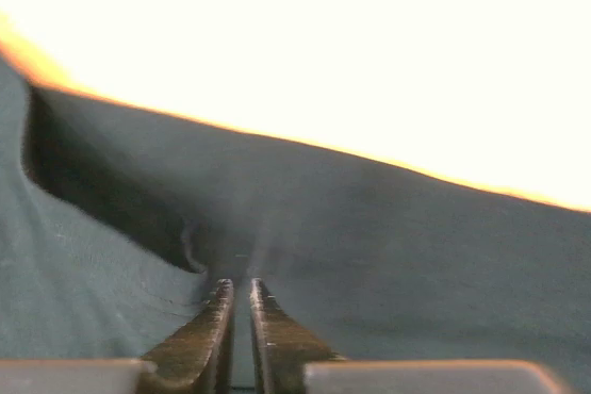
<question>Exercise: find the lateral displacement from the fingertips to the black t-shirt located at (16, 258). No need to be exact.</question>
<answer>11 cm to the left</answer>
<question>How far forward until the jaws are level with the black t-shirt located at (16, 258)? No need to be exact.</question>
<answer>Approx. 4 cm</answer>
